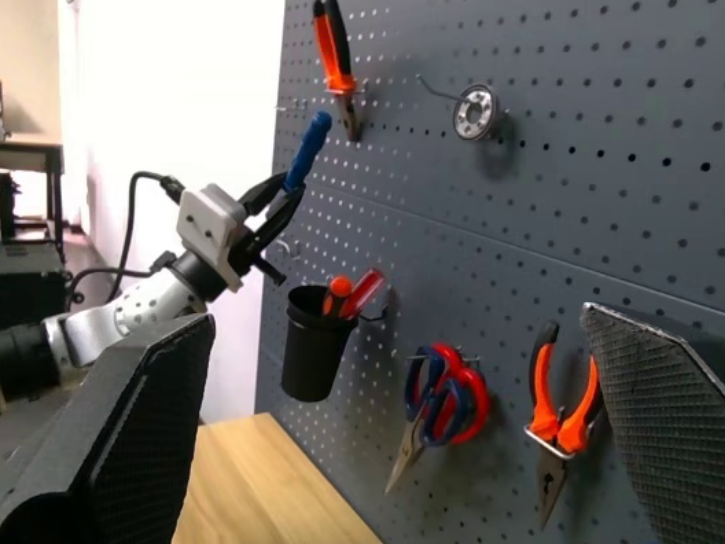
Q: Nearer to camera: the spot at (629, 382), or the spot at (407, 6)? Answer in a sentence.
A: The spot at (629, 382) is nearer.
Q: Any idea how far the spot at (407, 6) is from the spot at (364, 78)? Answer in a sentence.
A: That's roughly 9.2 centimeters.
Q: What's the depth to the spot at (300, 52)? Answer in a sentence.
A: That's 73.3 centimeters.
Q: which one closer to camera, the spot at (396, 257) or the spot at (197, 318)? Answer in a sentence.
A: The closer one is the spot at (197, 318).
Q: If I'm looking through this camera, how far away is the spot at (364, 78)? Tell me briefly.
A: Maybe 61.4 centimeters.
